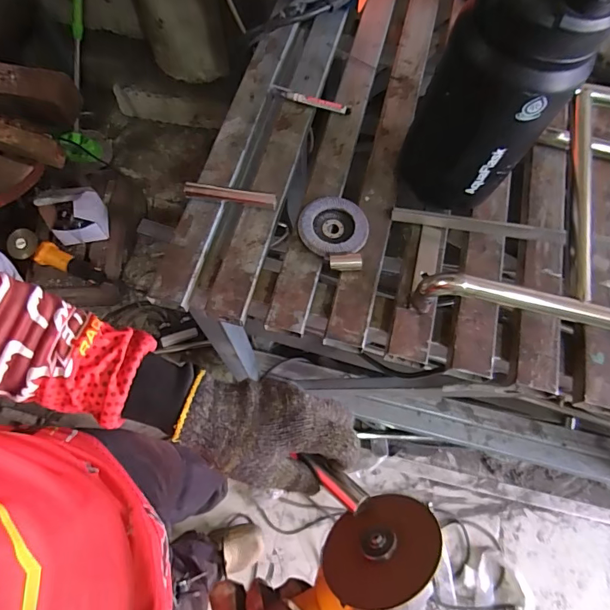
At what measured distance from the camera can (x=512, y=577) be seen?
3.636 ft

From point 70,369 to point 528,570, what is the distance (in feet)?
4.17

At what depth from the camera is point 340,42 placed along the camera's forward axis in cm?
74.2

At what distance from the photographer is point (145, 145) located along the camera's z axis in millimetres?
1577

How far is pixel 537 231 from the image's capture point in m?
0.54

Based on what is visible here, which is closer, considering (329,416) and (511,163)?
(329,416)

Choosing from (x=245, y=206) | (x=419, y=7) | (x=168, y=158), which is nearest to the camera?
(x=245, y=206)

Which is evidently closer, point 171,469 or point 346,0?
point 346,0

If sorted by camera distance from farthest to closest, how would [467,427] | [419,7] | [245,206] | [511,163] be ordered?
[467,427]
[419,7]
[245,206]
[511,163]

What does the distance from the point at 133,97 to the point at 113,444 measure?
1.36 meters

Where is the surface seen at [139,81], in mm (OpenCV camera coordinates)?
(-566, -766, 1486)

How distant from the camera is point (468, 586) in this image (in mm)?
1100

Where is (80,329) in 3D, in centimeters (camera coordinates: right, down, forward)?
(-17.9, 1.9, 34.5)

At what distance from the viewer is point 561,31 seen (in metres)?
0.36

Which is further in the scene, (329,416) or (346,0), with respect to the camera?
(346,0)

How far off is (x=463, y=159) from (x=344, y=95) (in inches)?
9.52

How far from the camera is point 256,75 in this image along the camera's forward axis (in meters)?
0.68

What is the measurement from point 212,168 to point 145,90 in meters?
1.11

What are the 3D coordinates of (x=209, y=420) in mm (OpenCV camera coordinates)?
(-76, 92, 346)

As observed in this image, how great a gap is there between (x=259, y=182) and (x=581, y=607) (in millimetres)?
1299

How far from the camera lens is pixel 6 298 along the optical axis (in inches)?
12.71

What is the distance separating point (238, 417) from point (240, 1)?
1.09m

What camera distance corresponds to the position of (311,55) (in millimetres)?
701
